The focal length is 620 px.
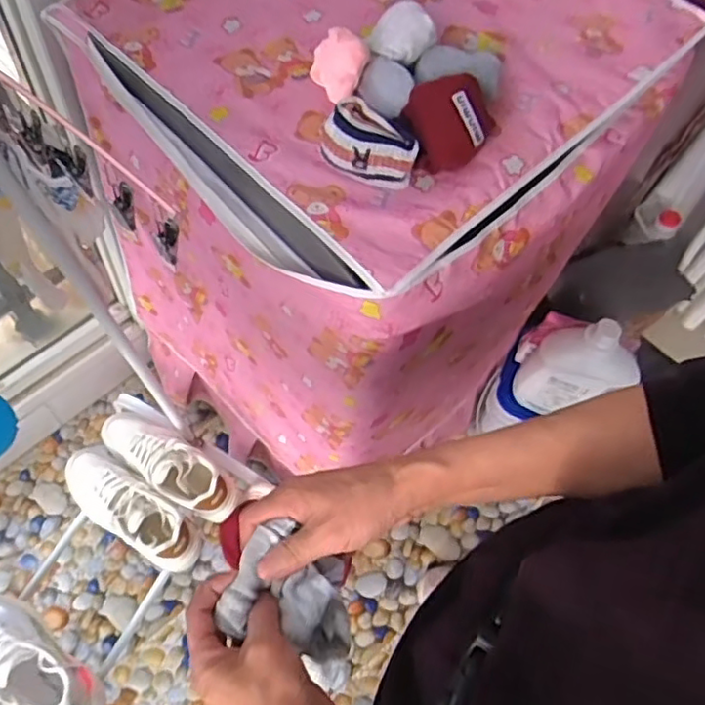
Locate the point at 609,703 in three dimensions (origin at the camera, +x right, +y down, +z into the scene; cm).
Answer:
(10.0, 14.0, 26.5)

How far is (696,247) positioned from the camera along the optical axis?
1.430 m

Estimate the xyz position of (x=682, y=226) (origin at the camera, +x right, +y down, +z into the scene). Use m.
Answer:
(0.677, -0.268, 1.405)

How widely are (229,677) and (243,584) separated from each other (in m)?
0.066

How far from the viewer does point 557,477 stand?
0.450 meters

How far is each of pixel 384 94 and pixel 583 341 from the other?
0.643 metres

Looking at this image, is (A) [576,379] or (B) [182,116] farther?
(A) [576,379]

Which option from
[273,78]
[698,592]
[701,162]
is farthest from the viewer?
[701,162]

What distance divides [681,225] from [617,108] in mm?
822

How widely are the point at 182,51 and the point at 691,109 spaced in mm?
1026

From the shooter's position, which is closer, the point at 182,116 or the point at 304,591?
the point at 304,591

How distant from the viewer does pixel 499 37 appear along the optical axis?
2.334ft

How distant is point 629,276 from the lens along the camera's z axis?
4.413 ft

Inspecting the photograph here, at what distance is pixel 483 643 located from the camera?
0.385 meters

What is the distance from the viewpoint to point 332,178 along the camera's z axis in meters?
0.594

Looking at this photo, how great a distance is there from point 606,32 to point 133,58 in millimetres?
535

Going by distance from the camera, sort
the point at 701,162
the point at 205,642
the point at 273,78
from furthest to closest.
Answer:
the point at 701,162 > the point at 273,78 > the point at 205,642

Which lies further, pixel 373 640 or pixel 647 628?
pixel 373 640

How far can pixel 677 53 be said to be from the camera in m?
0.729

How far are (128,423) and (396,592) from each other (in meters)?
0.628

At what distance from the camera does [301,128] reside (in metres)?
0.635

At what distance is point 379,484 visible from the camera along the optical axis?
17.80 inches

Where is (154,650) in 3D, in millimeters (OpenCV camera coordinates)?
(-387, 575, 1160)
